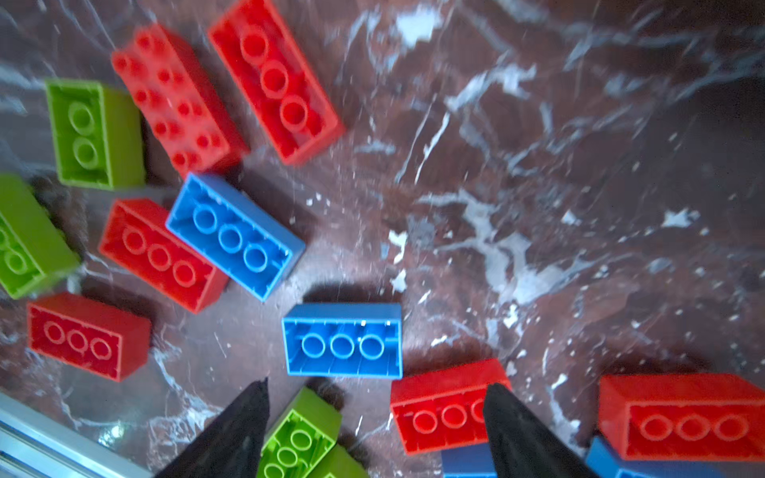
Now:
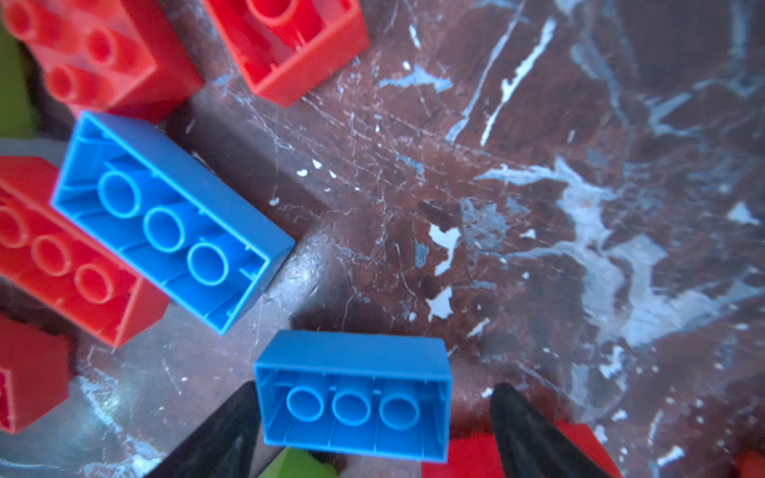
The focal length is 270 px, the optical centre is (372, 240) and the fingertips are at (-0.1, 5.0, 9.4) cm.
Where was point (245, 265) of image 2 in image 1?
[276, 260]
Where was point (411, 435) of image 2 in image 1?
[379, 362]
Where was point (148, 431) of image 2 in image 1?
[200, 388]
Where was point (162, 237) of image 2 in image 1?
[229, 244]
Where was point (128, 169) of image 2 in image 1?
[210, 205]
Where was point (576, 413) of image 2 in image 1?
[493, 354]
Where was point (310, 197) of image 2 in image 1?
[315, 217]
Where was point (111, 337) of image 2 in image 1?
[193, 307]
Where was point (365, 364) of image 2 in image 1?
[349, 315]
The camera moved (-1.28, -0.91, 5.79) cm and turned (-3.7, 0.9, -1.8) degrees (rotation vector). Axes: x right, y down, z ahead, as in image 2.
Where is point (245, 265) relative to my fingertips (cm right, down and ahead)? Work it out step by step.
In image 1: (276, 260)
Lens distortion: small
With the camera's turn undone = (276, 260) rotated by (3.7, -0.9, 1.8) degrees = (271, 239)
Shift in x = 271 − 245 = 26 px
Pixels from centre = 271 − 372 = -101 px
Depth = (focal length × move right − pixels from centre × move ahead) / shift = (270 × (-1.28) − (-101) × 5.79) / 26 = (-345.6 − (-584.79)) / 26 = 239.19 / 26 = 9.2 cm
Right of the camera = (x − centre x) × depth / focal length = (245 − 372) × 9.2 / 270 = -4.3 cm
Down from the camera = (y − centre y) × depth / focal length = (265 − 240) × 9.2 / 270 = 0.9 cm
From the fingertips = (right, down, depth) − fingertips = (-4.3, 0.9, 9.2) − (-0.1, 5.0, 9.4) = (-4.2, -4.1, -0.2) cm
Would the fingertips close on that exact spot? no
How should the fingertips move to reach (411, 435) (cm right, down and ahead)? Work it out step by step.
In image 1: (379, 362)
Lens distortion: small
With the camera's turn undone = (379, 362) rotated by (3.7, -0.9, 1.8) degrees = (371, 342)
Shift in y = 342 − 435 = -93 px
Pixels from centre = 342 − 240 = 102 px
Depth = (focal length × move down − pixels from centre × move ahead) / shift = (270 × (-0.91) − 102 × 5.79) / (-93) = (-245.7 − 590.58) / (-93) = -836.28 / (-93) = 9.0 cm
Right of the camera ≈ 1.3 cm
Down from the camera ≈ 6.1 cm
From the fingertips = (right, down, depth) − fingertips = (1.3, 6.1, 9.0) − (-0.1, 5.0, 9.4) = (1.4, 1.1, -0.4) cm
Would the fingertips close on that exact spot? yes
